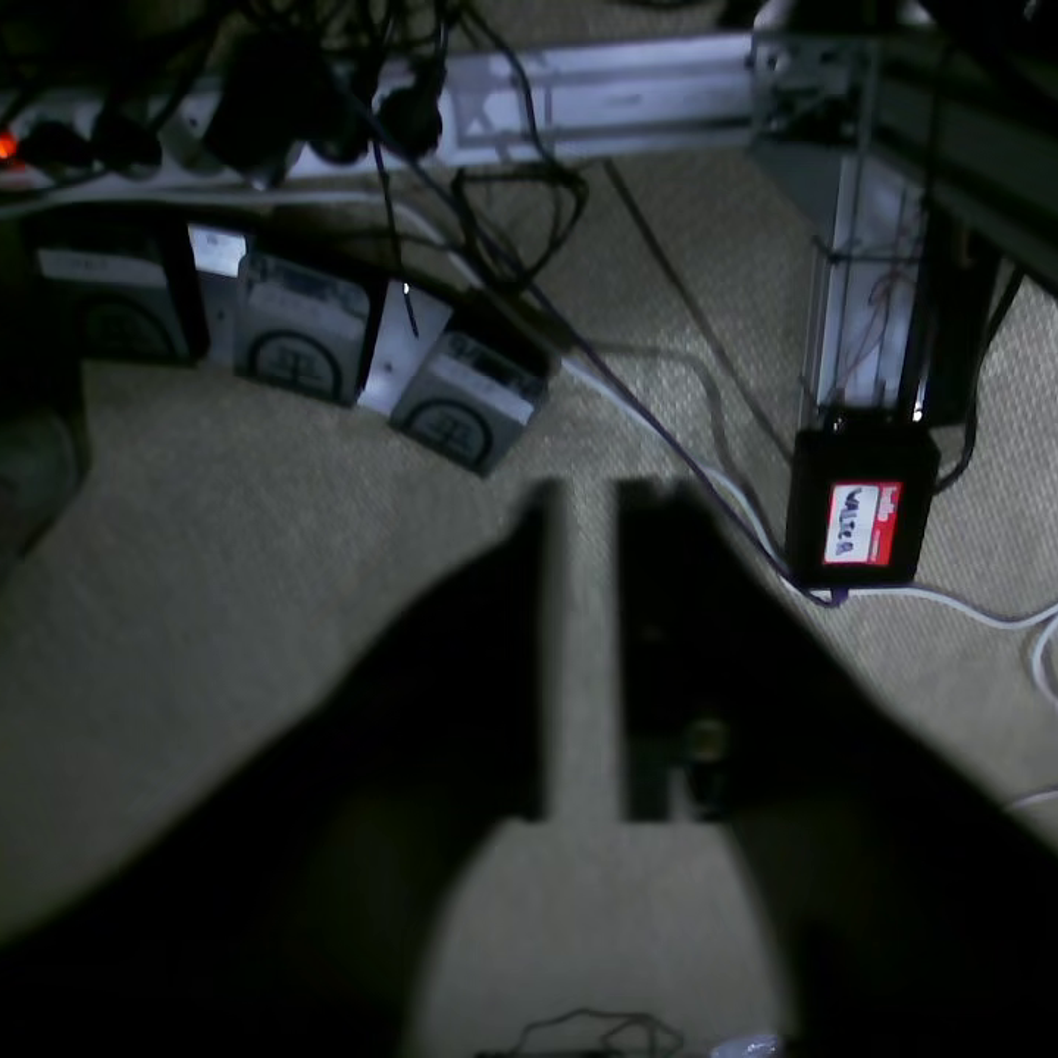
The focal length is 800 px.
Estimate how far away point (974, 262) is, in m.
0.483
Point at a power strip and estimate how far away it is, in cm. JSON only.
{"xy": [81, 116], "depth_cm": 42.6}
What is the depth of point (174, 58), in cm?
42.5
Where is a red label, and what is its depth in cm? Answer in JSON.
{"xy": [863, 522], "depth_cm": 59.3}
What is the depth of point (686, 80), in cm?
44.5
